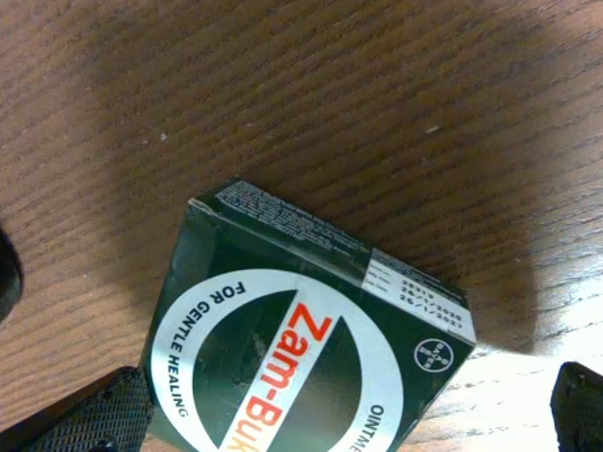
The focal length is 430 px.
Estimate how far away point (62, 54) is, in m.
0.105
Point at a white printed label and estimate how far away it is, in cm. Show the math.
Location: (396, 288)
Edge pixels: (365, 272), (474, 328)
Apparent size = √((474 - 365)² + (328 - 272)²) = 123 px
Real size ≈ 2.5 cm
Distance = focal length × real size / apparent size = 430 × 2.5 / 123 = 8.7 cm
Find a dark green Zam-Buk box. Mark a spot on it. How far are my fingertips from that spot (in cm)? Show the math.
Where the fingertips would meet: pixel (336, 386), depth ≈ 9.5 cm
Dark green Zam-Buk box: pixel (312, 339), depth ≈ 8.5 cm
Ahead = object depth - fingertip depth = 8.5 - 9.5 = -1.0 cm
Right of the fingertips ≈ -0.5 cm
Down from the fingertips ≈ -1.3 cm
Distance = √(ahead² + right² + down²) = √((-1.0)² + (-0.5)² + (-1.3)²) = 1.7 cm
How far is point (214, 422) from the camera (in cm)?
9.4
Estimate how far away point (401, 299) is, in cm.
8.4
